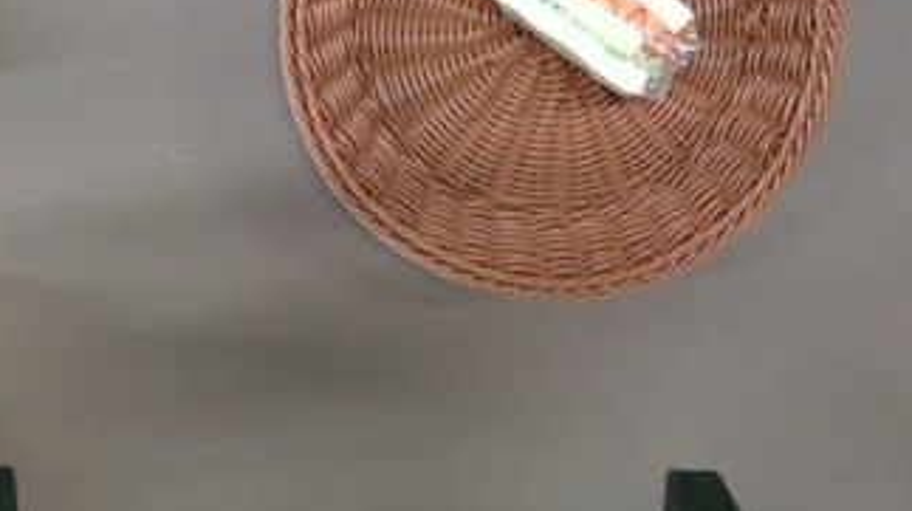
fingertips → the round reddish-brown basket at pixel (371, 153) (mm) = 445
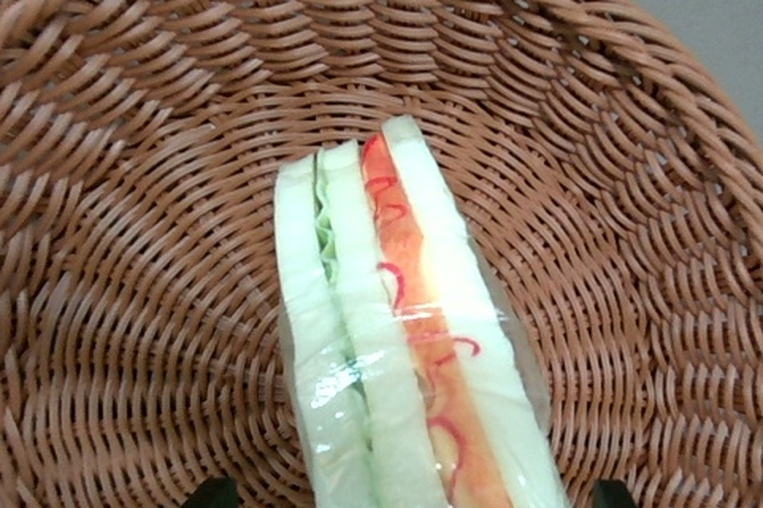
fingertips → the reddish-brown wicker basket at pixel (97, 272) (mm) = 132
